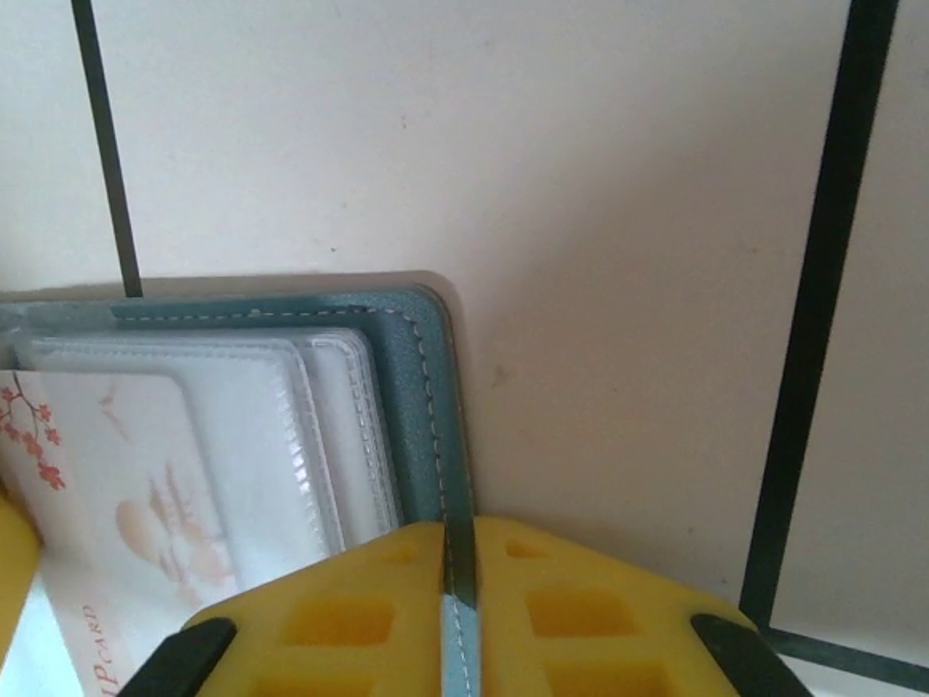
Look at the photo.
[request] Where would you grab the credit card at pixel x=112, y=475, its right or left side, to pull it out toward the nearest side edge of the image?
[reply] Left.
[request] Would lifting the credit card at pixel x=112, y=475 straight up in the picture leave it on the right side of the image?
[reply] No.
